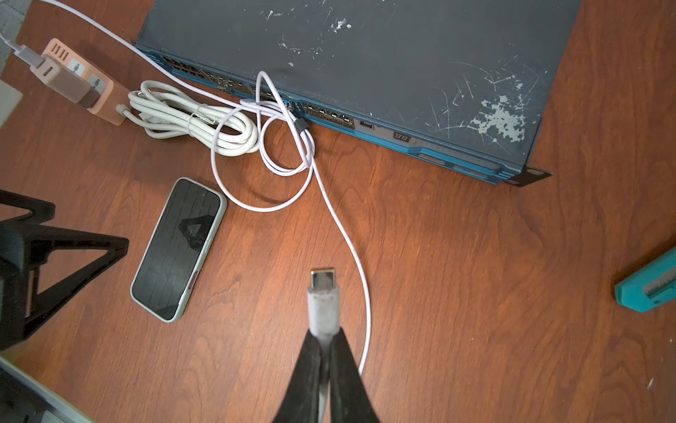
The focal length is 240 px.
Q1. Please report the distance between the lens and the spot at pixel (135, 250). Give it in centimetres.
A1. 30.2 cm

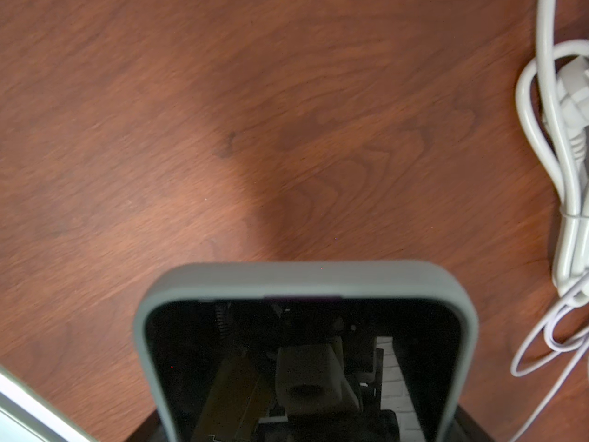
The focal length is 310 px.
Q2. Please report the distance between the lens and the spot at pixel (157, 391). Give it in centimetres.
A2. 7.8 cm

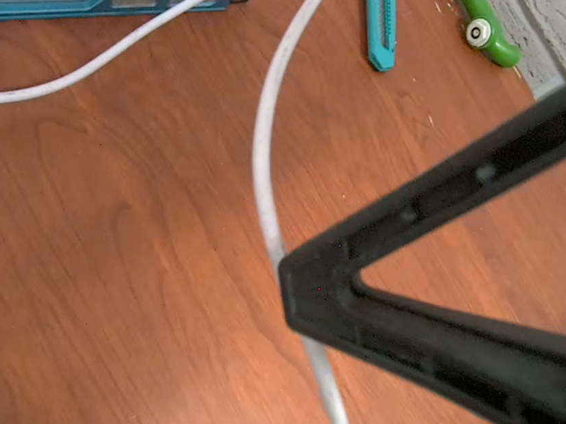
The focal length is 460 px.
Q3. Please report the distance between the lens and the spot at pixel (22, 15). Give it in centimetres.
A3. 23.0 cm

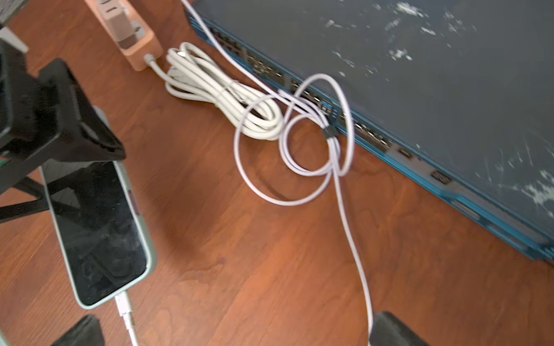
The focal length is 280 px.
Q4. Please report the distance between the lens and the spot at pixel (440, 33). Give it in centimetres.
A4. 32.0 cm

